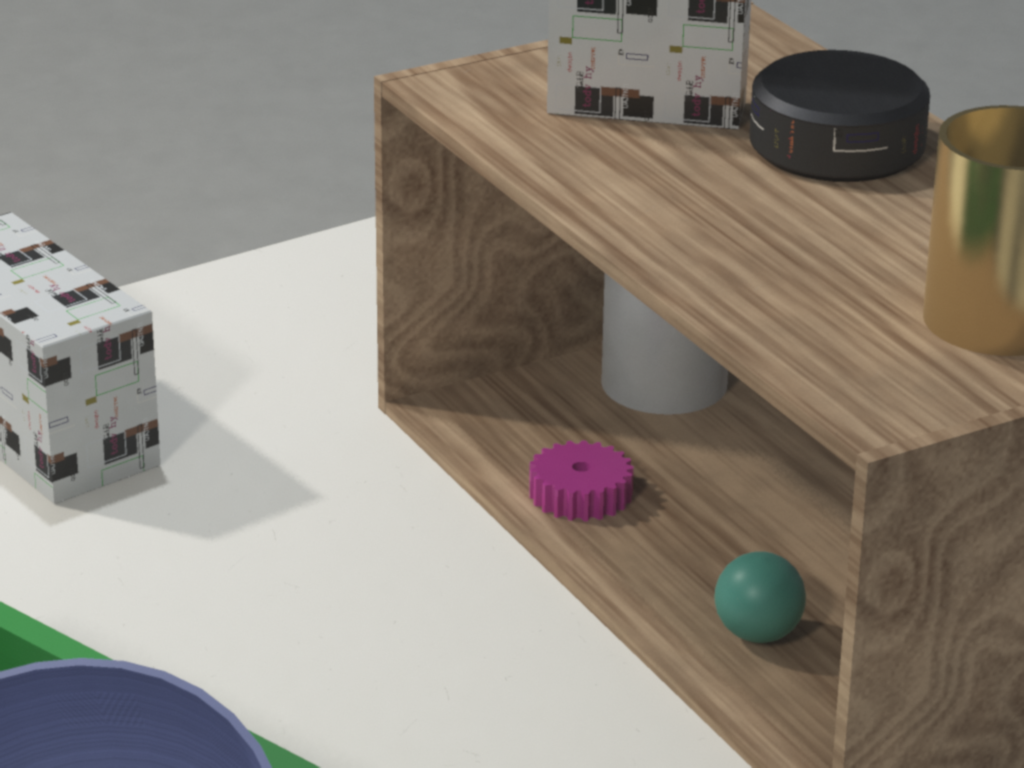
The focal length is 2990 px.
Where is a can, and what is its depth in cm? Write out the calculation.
Position in the image: (839, 115)
Opposite edges: (750, 116), (928, 116)
Size in pixels = 928 - 750 = 178 px
Real size ≈ 8.4 cm
Distance = focal length × real size / size in pixels = 2990 × 8.4 / 178 = 141.1 cm
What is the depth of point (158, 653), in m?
1.41
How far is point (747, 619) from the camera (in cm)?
138.4
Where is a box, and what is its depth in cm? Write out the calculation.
Position in the image: (71, 370)
Opposite edges: (80, 261), (80, 494)
Size in pixels = 494 - 261 = 233 px
Real size ≈ 12.2 cm
Distance = focal length × real size / size in pixels = 2990 × 12.2 / 233 = 156.6 cm
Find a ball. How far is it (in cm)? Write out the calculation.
Position in the image: (760, 597)
Opposite edges: (760, 551), (760, 642)
Size in pixels = 642 - 551 = 91 px
Real size ≈ 4.2 cm
Distance = focal length × real size / size in pixels = 2990 × 4.2 / 91 = 138.0 cm
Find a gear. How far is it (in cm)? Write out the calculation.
Position in the image: (581, 480)
Opposite edges: (529, 478), (632, 482)
Size in pixels = √((632 - 529)² + (482 - 478)²) = 103 px
Real size ≈ 5.2 cm
Distance = focal length × real size / size in pixels = 2990 × 5.2 / 103 = 151.0 cm
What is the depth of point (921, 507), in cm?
121.5
